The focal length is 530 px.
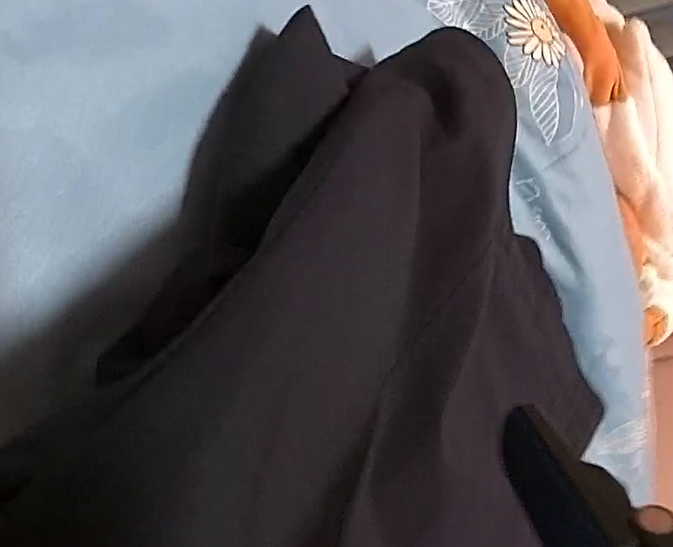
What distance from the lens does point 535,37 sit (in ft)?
1.207

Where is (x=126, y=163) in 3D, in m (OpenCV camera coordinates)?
(-0.051, -0.027, 0.120)

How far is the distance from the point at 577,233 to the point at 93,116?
41.7 centimetres

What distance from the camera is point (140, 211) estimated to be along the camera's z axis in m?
0.122

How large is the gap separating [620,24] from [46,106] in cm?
64.6

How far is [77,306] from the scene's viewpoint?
103mm

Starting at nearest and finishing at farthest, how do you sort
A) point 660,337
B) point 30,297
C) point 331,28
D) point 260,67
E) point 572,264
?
point 30,297 < point 260,67 < point 331,28 < point 572,264 < point 660,337

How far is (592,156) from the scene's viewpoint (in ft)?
1.386

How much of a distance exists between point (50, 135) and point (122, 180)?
2.2 centimetres

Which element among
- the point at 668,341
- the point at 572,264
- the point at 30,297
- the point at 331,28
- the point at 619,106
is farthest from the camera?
the point at 668,341

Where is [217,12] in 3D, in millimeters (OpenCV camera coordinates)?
(-39, -87, 159)

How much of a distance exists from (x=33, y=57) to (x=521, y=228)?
396 millimetres

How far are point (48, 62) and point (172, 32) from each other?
4.6 centimetres

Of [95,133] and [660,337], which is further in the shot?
[660,337]

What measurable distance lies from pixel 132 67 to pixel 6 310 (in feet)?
0.239

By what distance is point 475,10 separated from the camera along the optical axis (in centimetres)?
35.5

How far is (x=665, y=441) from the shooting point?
1299 millimetres

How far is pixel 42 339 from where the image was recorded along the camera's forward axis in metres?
0.094

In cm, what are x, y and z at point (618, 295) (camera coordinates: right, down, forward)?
(28.7, 2.3, 48.3)

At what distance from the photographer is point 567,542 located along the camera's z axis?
73 mm

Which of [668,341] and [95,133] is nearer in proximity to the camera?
[95,133]

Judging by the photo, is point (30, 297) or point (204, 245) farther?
point (204, 245)

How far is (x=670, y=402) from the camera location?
4.521ft
